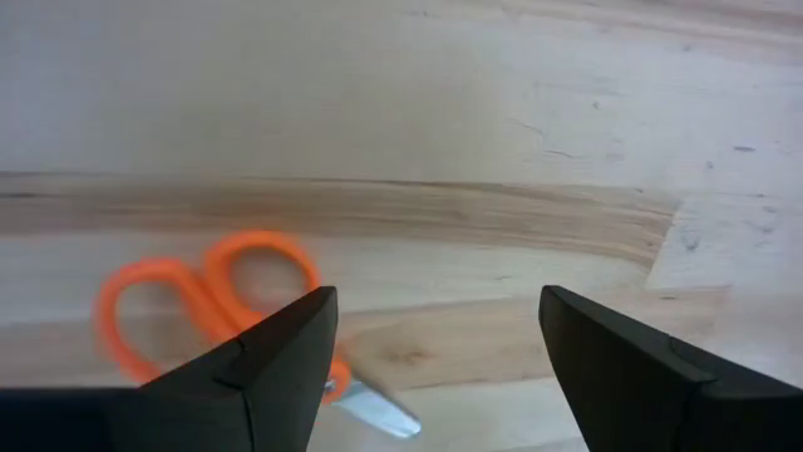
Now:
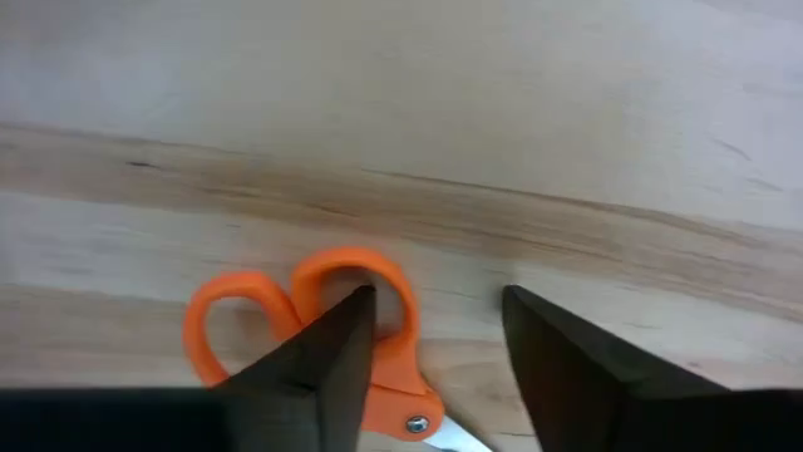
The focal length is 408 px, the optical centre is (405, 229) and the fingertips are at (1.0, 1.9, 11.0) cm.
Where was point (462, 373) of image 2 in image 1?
[362, 341]
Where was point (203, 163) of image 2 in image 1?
[90, 187]
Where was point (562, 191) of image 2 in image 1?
[412, 176]
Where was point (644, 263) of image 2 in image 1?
[487, 225]
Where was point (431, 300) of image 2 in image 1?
[325, 280]
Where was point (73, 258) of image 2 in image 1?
out of view
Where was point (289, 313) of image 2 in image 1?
[204, 294]
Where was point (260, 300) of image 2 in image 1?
[170, 282]
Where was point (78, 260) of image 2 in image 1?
out of view
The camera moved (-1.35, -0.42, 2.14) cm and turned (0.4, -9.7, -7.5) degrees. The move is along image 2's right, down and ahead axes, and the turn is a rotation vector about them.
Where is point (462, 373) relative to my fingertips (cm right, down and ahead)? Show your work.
Match in image 1: (362, 341)
Lens distortion: small
Corrected for the turn = (362, 341) rotated by (-0.4, 9.7, 7.5) degrees = (417, 341)
Disparity in x = 417 − 462 = -45 px
Pixels from centre = 417 − 405 = 12 px
Depth = (focal length × move right − pixels from centre × move ahead) / disparity = (408 × (-1.35) − 12 × 2.14) / (-45) = (-550.8 − 25.68) / (-45) = -576.48 / (-45) = 12.8 cm
Right of the camera = (x − centre x) × depth / focal length = (462 − 405) × 12.8 / 408 = 1.8 cm
Down from the camera = (y − centre y) × depth / focal length = (373 − 229) × 12.8 / 408 = 4.5 cm
From the fingertips = (right, down, depth) − fingertips = (1.8, 4.5, 12.8) − (1.0, 1.9, 11.0) = (0.8, 2.6, 1.8) cm
If I closed now, would that point be between the fingertips? no
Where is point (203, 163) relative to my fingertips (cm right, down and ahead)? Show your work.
Match in image 1: (90, 187)
Lens distortion: small
Corrected for the turn = (90, 187) rotated by (-0.4, 9.7, 7.5) degrees = (195, 162)
Disparity in x = 195 − 203 = -8 px, too small to triangulate
Estimated depth ≈ 9.3 cm
Right of the camera = (x − centre x) × depth / focal length = (203 − 405) × 9.3 / 408 = -4.6 cm
Down from the camera = (y − centre y) × depth / focal length = (163 − 229) × 9.3 / 408 = -1.5 cm
From the fingertips = (right, down, depth) − fingertips = (-4.6, -1.5, 9.3) − (1.0, 1.9, 11.0) = (-5.6, -3.4, -1.7) cm
If I closed now, would that point be between the fingertips? no
